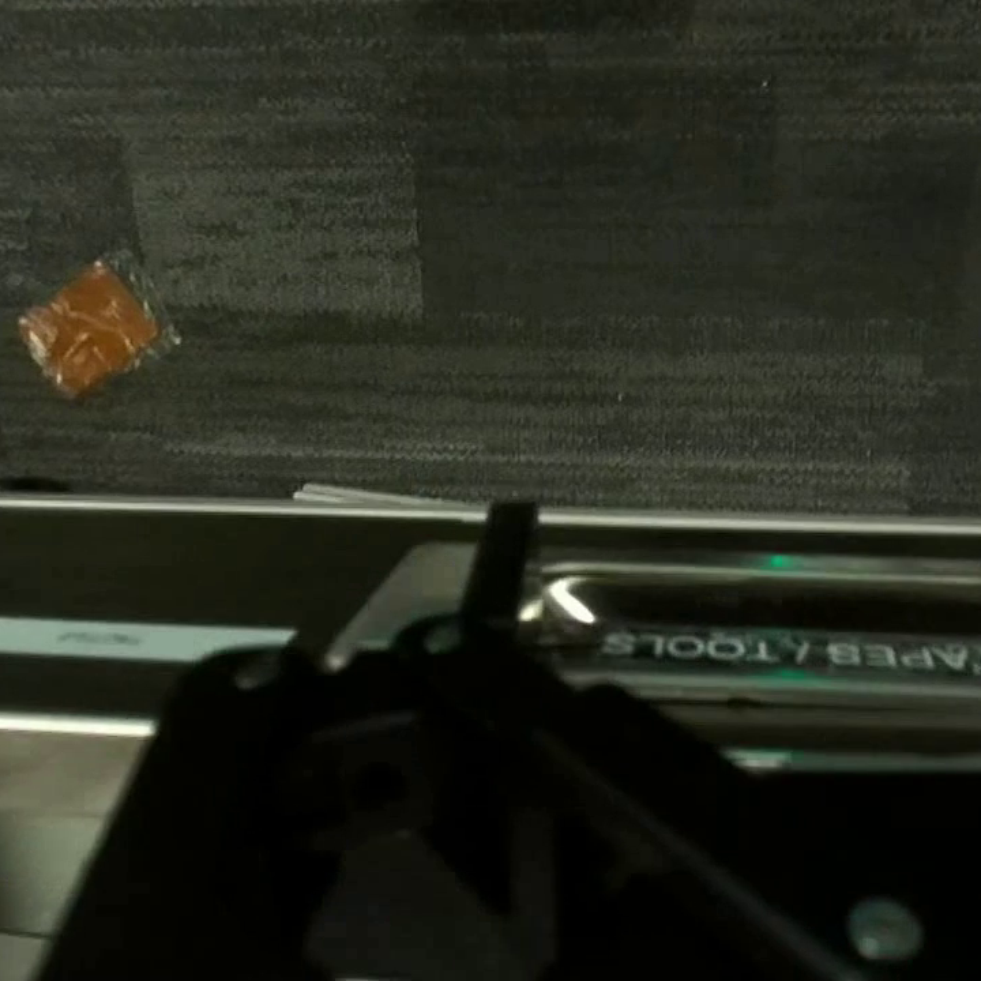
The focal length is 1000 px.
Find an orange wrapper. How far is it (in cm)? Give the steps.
Position in the image: (91, 330)
Edge pixels: (59, 290), (120, 374)
Size in pixels = sqrt((120 - 59)^2 + (374 - 290)^2) = 104 px
Physical size ≈ 11.9 cm
Distance = focal length * physical size / size in pixels = 1000 * 11.9 / 104 = 114.4 cm
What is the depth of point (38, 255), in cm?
118.9
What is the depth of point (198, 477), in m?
1.246
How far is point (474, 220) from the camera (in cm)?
111.8
